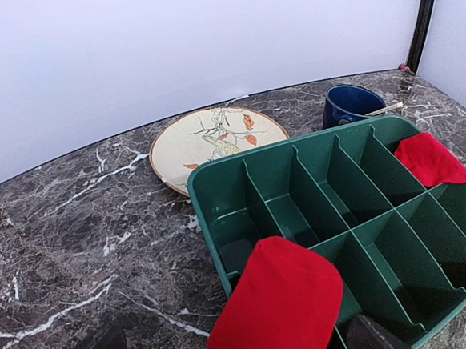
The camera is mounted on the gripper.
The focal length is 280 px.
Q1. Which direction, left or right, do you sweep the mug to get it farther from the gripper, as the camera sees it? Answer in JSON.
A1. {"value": "right"}

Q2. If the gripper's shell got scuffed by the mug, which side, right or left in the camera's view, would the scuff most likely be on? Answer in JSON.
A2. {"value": "right"}

